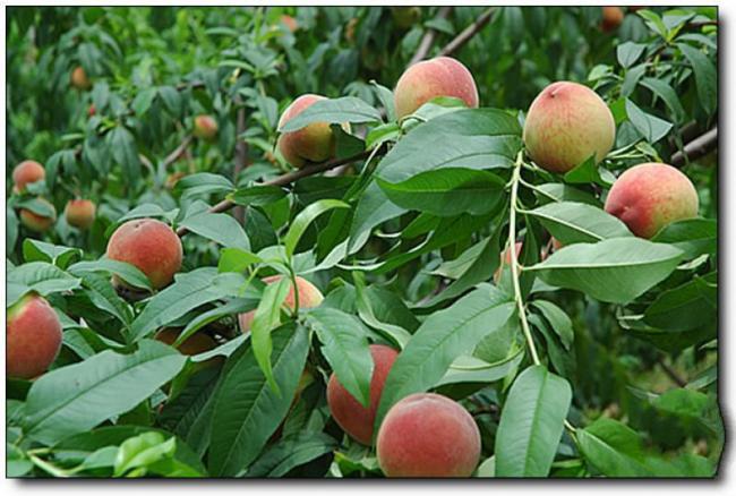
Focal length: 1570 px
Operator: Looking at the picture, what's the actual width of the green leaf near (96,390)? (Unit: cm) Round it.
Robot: about 4 centimeters
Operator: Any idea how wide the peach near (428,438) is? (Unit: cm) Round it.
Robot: about 6 centimeters
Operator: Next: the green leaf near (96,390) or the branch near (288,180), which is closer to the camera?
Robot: the green leaf
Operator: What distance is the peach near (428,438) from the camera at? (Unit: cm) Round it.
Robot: about 100 centimeters
